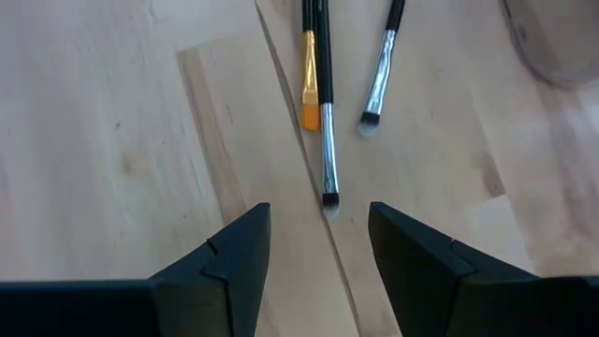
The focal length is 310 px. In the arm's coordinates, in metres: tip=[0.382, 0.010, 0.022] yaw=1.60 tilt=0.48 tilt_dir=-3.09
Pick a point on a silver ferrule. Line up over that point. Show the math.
Silver ferrule: pixel (384, 69)
Going straight down, the gripper lands at: (322, 214)
Offset right in the image ≈ 0.030 m
Offset up in the image ≈ 0.068 m
Image right, in the arm's axes = (cos(yaw), sin(yaw)) = (cos(1.60), sin(1.60)) = (-0.029, 1.000)
Image up, in the arm's axes = (-sin(yaw), cos(yaw)) = (-1.000, -0.029)
Move = offset right × image right + offset up × image up = 0.030 × (-0.029, 1.000) + 0.068 × (-1.000, -0.029) = (-0.069, 0.028) m
Target = tip + move = (0.382, 0.010) + (-0.069, 0.028) = (0.313, 0.038) m
Distance to move = √((-0.069)² + 0.028²) = 0.074 m
Lined up before moving (within 0.02 m)? 0.074 ≥ 0.02, so no
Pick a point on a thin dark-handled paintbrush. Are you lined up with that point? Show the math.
Thin dark-handled paintbrush: pixel (371, 116)
Going straight down, the gripper lands at: (322, 214)
Offset right in the image ≈ 0.023 m
Offset up in the image ≈ 0.045 m
Image right, in the arm's axes = (cos(yaw), sin(yaw)) = (cos(1.60), sin(1.60)) = (-0.029, 1.000)
Image up, in the arm's axes = (-sin(yaw), cos(yaw)) = (-1.000, -0.029)
Move = offset right × image right + offset up × image up = 0.023 × (-0.029, 1.000) + 0.045 × (-1.000, -0.029) = (-0.046, 0.022) m
Target = tip + move = (0.382, 0.010) + (-0.046, 0.022) = (0.336, 0.032) m
Distance to move = √((-0.046)² + 0.022²) = 0.051 m
Lined up (within 0.02 m)? 0.051 ≥ 0.02, so no
